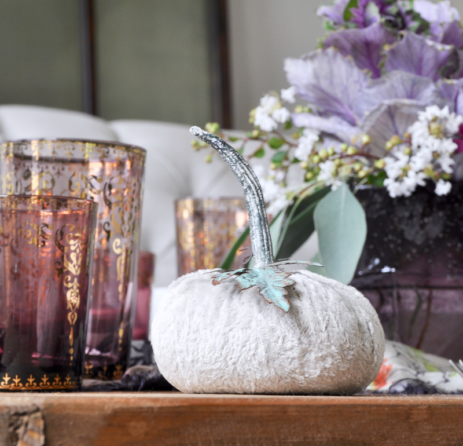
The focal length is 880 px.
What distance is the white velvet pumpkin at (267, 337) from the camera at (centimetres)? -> 38.1 cm.
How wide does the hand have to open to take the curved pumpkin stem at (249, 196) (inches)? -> roughly 0.4 in
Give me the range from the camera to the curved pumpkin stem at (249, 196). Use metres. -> Roughly 0.432 m.
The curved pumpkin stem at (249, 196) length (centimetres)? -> Looks like 7.5 cm.
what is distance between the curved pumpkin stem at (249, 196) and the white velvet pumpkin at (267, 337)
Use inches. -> Around 3.2 in.
